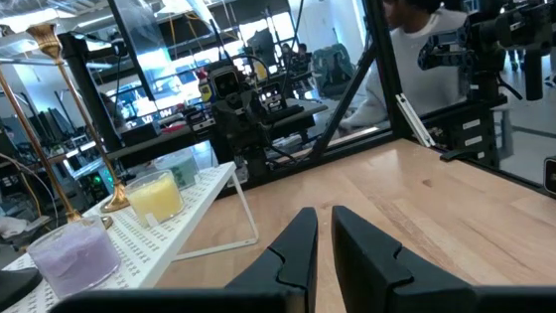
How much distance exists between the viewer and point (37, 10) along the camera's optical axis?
13.165ft

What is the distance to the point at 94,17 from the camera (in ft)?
14.724

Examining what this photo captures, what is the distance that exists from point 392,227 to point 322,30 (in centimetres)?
489.0

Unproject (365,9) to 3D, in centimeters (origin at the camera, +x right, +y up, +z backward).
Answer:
(19.5, 32.4, -70.4)

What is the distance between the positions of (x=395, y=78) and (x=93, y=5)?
4.826m

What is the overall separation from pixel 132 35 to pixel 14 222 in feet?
13.355

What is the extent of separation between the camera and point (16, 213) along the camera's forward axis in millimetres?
3940

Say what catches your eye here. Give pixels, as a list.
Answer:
- person (414, 67)

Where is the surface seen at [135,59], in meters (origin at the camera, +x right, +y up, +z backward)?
(-0.415, 0.284, -0.954)

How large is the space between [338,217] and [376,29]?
0.708 meters

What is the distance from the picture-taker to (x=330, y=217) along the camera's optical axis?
0.518 metres

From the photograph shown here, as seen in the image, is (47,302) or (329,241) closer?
(47,302)

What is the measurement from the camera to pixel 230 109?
57.2 cm

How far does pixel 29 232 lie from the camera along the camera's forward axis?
379.0cm

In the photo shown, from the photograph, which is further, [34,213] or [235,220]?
[34,213]

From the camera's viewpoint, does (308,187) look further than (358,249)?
Yes

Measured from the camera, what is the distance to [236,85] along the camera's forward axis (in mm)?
601

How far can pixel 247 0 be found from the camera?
4543mm
